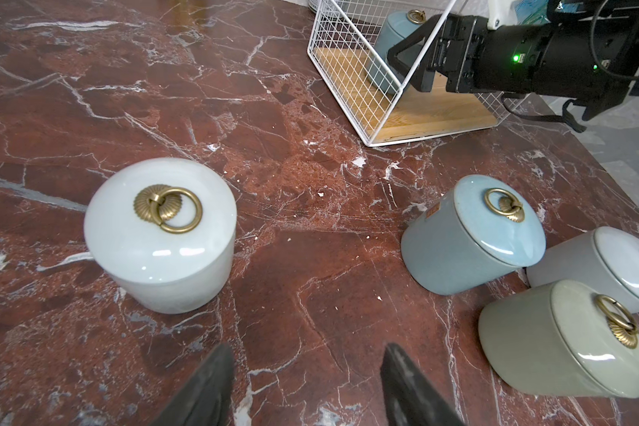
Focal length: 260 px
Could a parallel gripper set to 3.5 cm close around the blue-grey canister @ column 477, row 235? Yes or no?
no
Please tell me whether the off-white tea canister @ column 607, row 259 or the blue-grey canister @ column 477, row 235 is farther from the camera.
Of the off-white tea canister @ column 607, row 259 and the blue-grey canister @ column 477, row 235, the more distant from the viewpoint is the off-white tea canister.
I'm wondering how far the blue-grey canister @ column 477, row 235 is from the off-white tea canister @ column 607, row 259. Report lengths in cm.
The Euclidean distance from the off-white tea canister @ column 607, row 259 to the blue-grey canister @ column 477, row 235 measures 15.5 cm.
